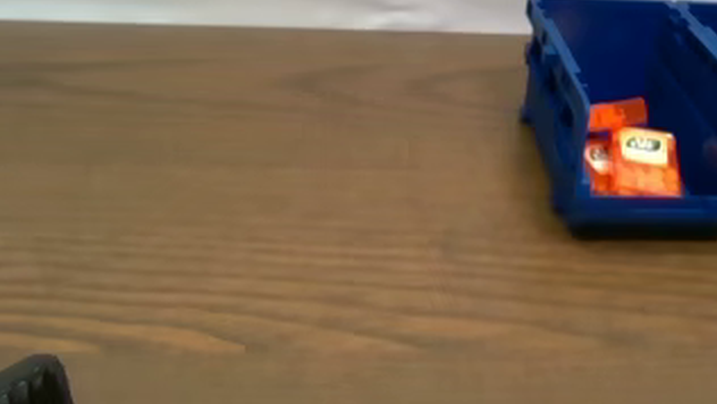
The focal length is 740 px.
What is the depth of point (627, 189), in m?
0.40
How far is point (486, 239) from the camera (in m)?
0.40
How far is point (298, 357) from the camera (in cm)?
31.9
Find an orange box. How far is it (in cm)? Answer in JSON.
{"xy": [645, 150], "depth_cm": 41.3}
